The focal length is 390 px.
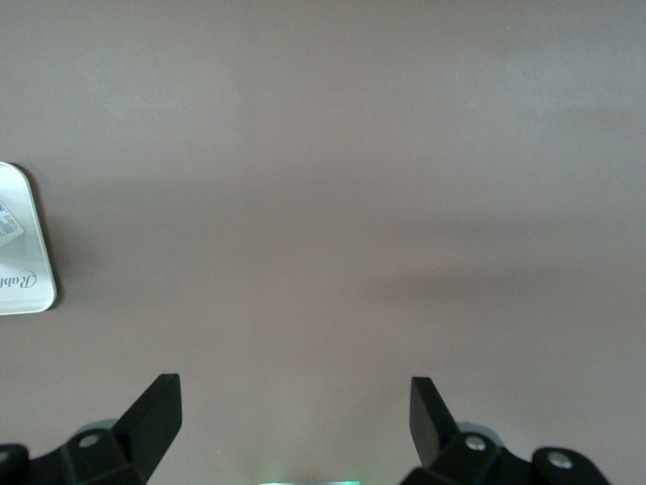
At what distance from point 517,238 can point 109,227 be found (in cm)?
59.8

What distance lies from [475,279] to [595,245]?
7.36 inches

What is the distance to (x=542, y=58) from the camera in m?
0.519

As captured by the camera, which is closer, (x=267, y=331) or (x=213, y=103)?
(x=213, y=103)

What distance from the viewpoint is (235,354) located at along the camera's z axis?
61.4 centimetres

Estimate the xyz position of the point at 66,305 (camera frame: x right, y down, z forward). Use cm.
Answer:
(-39.2, 9.3, 58.5)

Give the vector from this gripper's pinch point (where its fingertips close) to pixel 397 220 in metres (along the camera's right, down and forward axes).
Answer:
(0.115, -0.094, 0.405)

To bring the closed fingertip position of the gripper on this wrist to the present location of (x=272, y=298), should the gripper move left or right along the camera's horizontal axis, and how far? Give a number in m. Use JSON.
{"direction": "left", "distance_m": 0.070}

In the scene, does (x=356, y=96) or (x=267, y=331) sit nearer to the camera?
(x=356, y=96)

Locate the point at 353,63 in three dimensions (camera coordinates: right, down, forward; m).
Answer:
(0.037, -0.239, 0.513)

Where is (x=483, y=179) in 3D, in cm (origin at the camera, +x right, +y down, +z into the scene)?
(22.7, -9.3, 55.7)

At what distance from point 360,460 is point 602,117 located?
65.4 cm

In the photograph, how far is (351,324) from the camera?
0.608 meters

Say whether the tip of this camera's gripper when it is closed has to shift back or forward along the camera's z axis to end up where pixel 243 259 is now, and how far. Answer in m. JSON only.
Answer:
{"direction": "forward", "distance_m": 0.412}

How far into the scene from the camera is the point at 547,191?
56.5 centimetres

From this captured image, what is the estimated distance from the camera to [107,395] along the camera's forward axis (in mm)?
626

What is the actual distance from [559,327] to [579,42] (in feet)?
1.370

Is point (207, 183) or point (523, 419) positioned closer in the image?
point (207, 183)

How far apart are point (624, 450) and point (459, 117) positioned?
25.76 inches

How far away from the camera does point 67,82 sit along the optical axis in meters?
0.508

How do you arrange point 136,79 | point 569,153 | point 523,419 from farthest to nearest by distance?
point 523,419
point 569,153
point 136,79

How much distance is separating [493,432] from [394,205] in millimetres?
438

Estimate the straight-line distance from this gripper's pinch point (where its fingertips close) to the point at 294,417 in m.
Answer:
0.536

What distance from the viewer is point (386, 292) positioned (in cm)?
59.6

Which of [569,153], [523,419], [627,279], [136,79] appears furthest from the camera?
[523,419]

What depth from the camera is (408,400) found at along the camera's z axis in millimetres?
645

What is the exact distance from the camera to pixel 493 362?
24.91 inches
